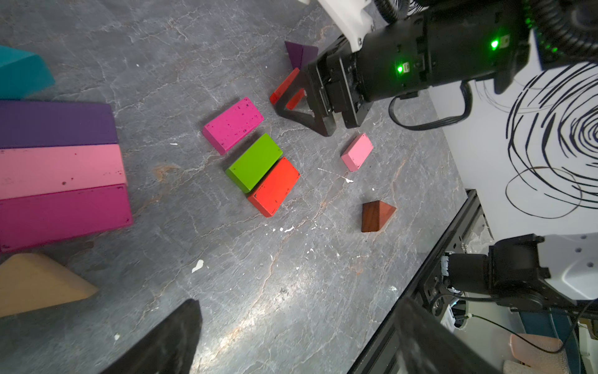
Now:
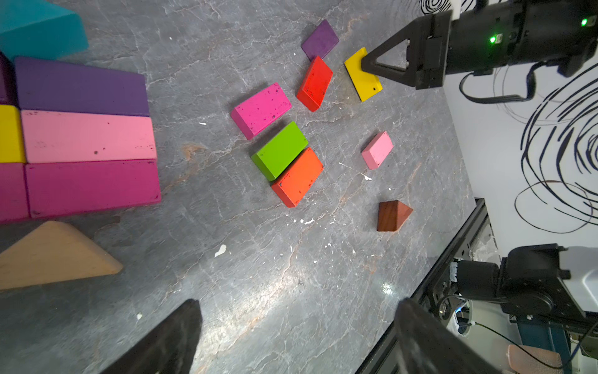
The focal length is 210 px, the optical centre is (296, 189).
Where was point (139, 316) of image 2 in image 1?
[117, 337]
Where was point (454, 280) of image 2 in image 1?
[446, 273]
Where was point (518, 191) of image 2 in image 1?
[507, 179]
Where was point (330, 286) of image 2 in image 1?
[315, 291]
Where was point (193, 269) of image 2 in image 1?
[170, 286]
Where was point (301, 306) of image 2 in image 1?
[285, 313]
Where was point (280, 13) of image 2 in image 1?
[249, 29]
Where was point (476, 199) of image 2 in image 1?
[468, 191]
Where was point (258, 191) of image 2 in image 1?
[234, 204]
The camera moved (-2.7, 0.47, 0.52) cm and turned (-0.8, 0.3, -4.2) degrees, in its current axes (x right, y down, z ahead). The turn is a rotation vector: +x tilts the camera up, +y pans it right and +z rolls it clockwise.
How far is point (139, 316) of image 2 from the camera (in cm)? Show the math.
Match in image 1: (117, 337)
Lens distortion: small, but non-square pixels can throw off triangulation
Depth ≈ 14.2 cm
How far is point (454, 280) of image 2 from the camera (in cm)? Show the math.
Match in image 1: (446, 273)
Lens distortion: small
Corrected for the turn = (446, 273) rotated by (0.8, -0.3, 4.2) degrees = (437, 280)
Disparity in x = 437 - 454 = -17 px
Pixels from centre = 437 - 296 = 141 px
Depth = (focal length * move right - pixels from centre * move ahead) / disparity = (210 * (-2.7) - 141 * 0.52) / (-17) = (-567 - 73.32) / (-17) = -640.32 / (-17) = 37.7 cm
